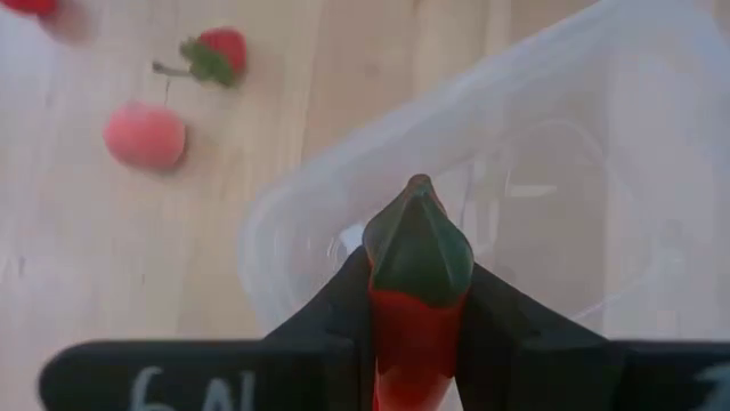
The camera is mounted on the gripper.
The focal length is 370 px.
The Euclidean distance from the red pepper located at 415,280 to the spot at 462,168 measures 11 cm.
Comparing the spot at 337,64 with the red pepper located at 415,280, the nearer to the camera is the red pepper located at 415,280.
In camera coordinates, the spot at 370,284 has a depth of 8 cm.
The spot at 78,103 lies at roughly 19 cm from the camera.
